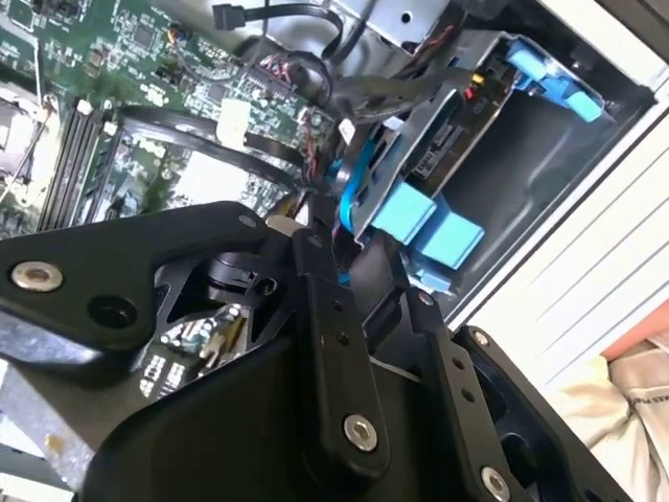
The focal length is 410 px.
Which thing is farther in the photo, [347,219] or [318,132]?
[318,132]

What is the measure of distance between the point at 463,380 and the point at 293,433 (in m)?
0.04

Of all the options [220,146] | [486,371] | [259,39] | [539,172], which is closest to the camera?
[486,371]

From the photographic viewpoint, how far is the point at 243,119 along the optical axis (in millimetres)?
199

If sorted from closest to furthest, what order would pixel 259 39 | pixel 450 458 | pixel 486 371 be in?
pixel 450 458, pixel 486 371, pixel 259 39

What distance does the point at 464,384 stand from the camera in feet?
0.28

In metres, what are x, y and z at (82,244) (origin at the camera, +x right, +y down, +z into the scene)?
(-0.045, -0.001, 0.074)

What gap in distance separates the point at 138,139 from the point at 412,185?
226 millimetres

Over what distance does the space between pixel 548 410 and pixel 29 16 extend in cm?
36.6

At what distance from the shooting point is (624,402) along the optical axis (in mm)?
567

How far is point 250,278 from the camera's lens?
10.3 cm

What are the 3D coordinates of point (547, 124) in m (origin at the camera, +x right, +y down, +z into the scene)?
(0.120, -0.070, 0.230)

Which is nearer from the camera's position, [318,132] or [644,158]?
[318,132]

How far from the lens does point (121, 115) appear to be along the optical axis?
181mm

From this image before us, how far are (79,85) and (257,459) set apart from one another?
1.073ft

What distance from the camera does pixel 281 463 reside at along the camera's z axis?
61 mm

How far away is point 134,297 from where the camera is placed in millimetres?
69

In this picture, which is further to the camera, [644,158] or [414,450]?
[644,158]

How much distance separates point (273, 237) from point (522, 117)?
21.0cm

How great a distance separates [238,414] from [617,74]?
189mm

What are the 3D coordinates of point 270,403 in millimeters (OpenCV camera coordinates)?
(-11, 26, 70)

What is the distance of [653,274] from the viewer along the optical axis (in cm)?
40.3

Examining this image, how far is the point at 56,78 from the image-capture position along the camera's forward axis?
293mm
